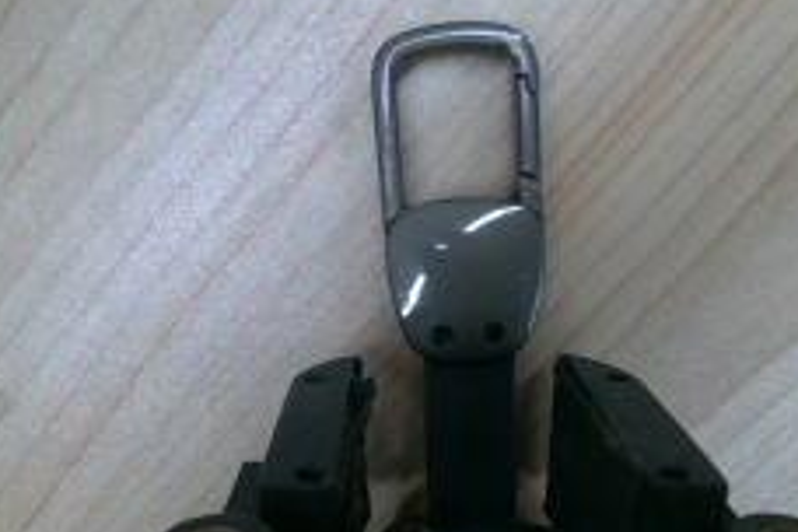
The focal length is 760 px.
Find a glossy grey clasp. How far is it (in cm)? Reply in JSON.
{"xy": [467, 246], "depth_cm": 9.8}
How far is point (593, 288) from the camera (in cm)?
10.8
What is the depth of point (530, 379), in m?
0.111
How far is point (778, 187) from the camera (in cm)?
10.3
